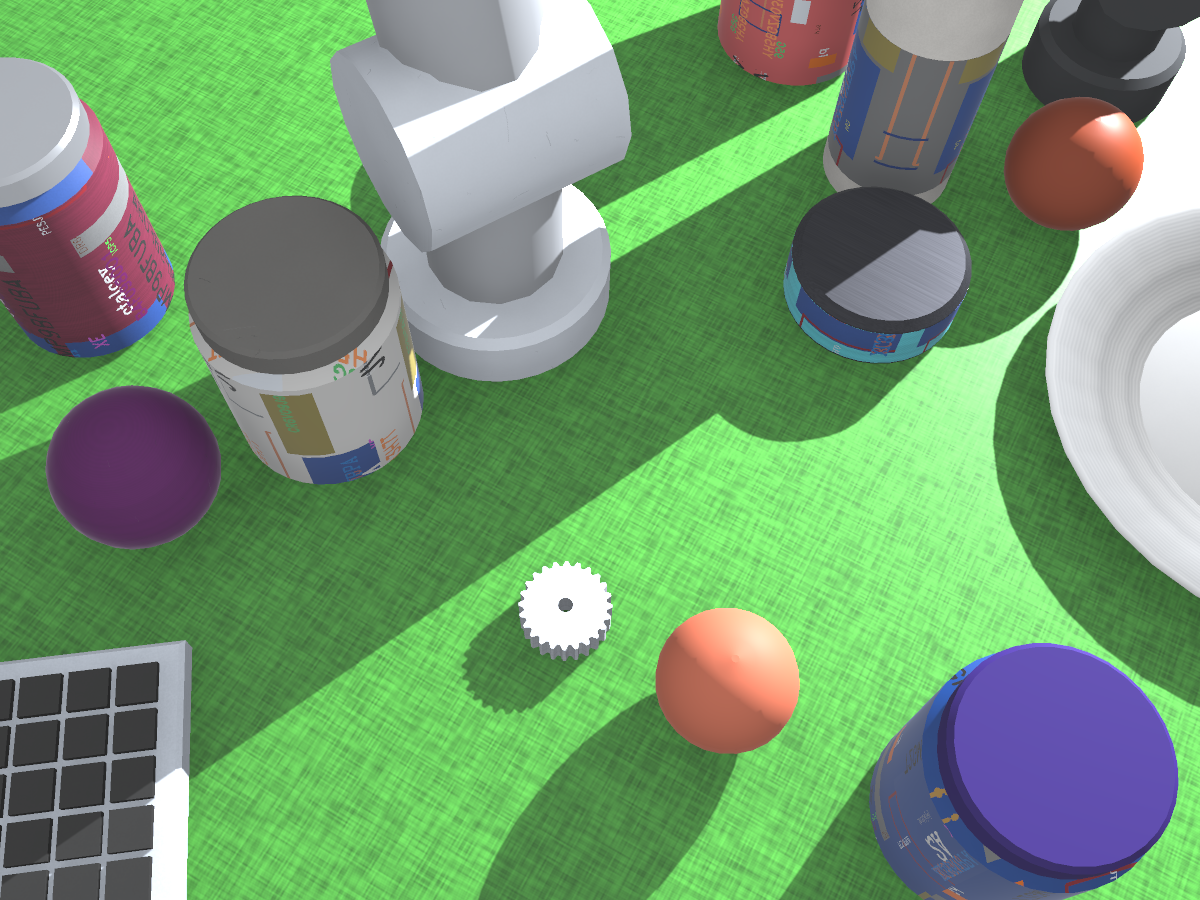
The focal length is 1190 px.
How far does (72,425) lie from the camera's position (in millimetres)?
476

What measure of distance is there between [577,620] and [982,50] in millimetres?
303

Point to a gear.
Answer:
(571, 624)

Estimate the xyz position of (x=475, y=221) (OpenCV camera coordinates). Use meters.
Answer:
(-0.049, -0.089, 0.466)

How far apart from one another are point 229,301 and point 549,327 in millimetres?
146

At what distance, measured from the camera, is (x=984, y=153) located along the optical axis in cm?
63.4

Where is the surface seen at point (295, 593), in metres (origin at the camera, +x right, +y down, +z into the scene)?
(-0.132, 0.062, 0.514)

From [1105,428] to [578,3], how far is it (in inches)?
11.93

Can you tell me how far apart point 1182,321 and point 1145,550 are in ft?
0.455

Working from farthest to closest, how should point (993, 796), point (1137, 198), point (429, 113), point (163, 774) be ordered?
point (1137, 198) → point (163, 774) → point (429, 113) → point (993, 796)

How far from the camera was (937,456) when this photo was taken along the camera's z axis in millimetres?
550

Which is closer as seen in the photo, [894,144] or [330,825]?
[330,825]

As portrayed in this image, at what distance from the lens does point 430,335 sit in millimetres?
539

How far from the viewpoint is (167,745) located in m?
0.470

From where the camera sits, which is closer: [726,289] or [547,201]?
[547,201]

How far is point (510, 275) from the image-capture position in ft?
1.727

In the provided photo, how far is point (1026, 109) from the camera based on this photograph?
0.649 m

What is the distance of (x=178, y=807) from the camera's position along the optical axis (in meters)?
0.460

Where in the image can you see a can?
(876, 274)
